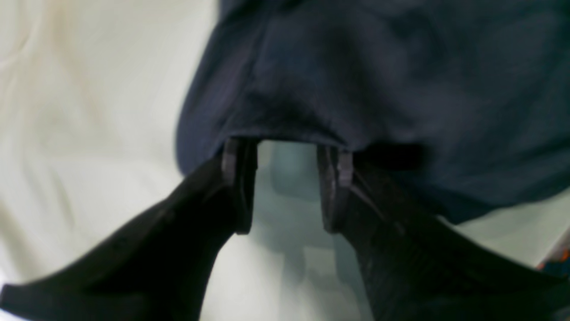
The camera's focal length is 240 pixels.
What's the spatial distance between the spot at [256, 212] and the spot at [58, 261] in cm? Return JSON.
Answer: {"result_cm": 22.0}
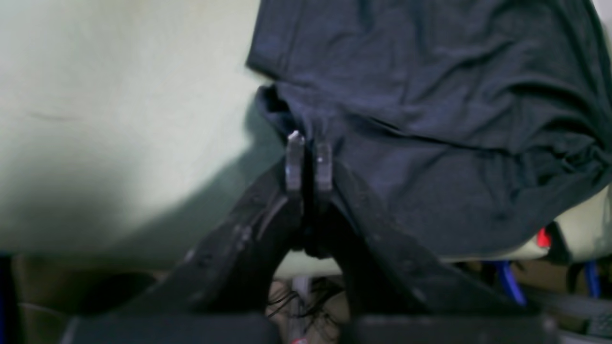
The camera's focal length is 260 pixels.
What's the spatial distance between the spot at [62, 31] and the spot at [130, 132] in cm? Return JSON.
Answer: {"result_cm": 4.6}
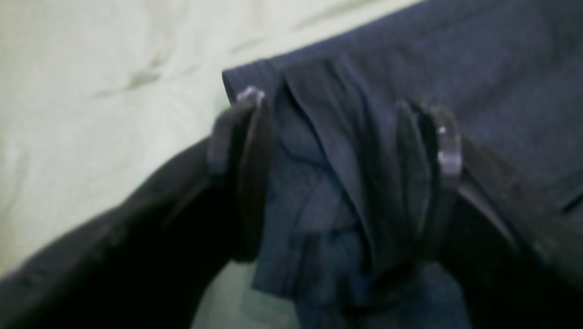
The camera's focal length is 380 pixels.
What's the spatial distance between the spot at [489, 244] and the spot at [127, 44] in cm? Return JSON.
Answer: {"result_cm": 19.7}
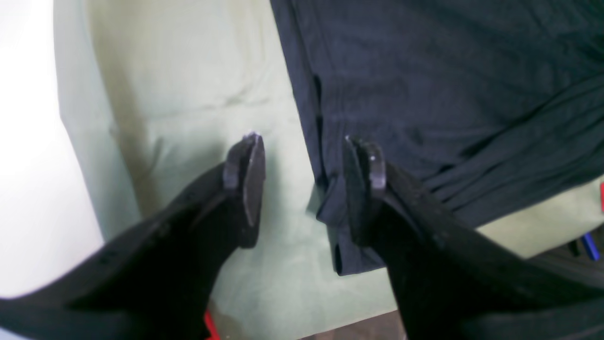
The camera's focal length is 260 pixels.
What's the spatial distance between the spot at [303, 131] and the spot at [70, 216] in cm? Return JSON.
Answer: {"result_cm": 20.1}
